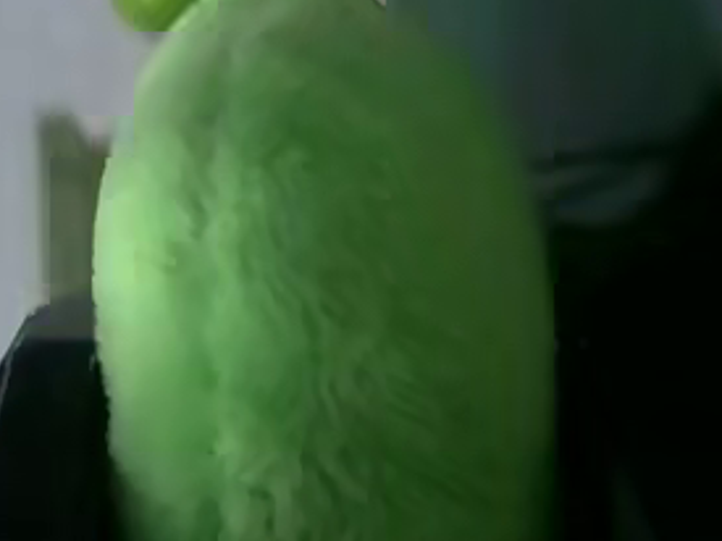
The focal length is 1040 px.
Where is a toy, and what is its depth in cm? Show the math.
Location: (326, 292)
Opposite edges: (108, 391), (549, 378)
Size in the image = √((549 − 108)² + (391 − 378)²) = 441 px
Actual size ≈ 2.9 cm
Distance from the camera = focal length × actual size ÷ size in the image = 1040 × 2.9 ÷ 441 = 6.8 cm
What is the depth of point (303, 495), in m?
0.06
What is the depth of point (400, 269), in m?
0.06
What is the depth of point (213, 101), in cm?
6.6
